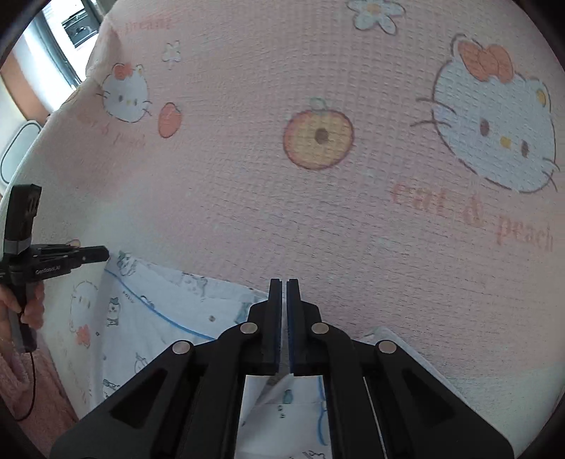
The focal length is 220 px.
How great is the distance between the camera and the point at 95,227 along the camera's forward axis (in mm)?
268

